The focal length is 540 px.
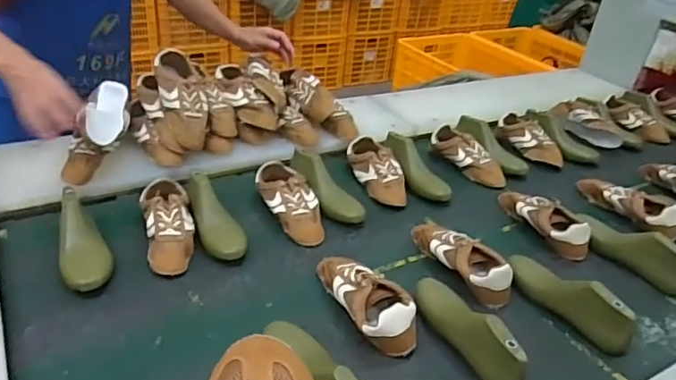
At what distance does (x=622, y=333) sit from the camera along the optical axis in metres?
0.871

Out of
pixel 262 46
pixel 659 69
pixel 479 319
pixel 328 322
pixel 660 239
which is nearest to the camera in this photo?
pixel 479 319

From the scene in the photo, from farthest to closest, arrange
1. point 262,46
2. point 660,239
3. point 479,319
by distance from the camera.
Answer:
1. point 262,46
2. point 660,239
3. point 479,319

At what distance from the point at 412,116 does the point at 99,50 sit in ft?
2.694

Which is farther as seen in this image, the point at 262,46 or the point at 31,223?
the point at 262,46

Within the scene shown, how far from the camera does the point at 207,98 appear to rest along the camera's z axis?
124.8 cm

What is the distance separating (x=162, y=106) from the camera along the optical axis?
120.8 cm

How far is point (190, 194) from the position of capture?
3.622 ft

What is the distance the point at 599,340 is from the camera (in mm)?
903

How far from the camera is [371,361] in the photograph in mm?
827

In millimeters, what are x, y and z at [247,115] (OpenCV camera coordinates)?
(-216, -176, 1297)

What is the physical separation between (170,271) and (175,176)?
309mm

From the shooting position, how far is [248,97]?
4.273 ft

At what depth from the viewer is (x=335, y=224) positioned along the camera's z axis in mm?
1141

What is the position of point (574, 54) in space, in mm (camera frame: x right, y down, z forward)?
(1074, -612, 2473)

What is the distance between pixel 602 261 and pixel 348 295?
558mm

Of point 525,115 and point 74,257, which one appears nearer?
point 74,257

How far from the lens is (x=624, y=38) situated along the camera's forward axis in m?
1.955

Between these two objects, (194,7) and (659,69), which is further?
(659,69)

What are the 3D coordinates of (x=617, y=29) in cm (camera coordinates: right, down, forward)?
(100.9, -58.0, 197.0)

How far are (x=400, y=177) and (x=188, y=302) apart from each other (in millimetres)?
562

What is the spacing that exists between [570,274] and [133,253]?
84.2 centimetres

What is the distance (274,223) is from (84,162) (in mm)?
412
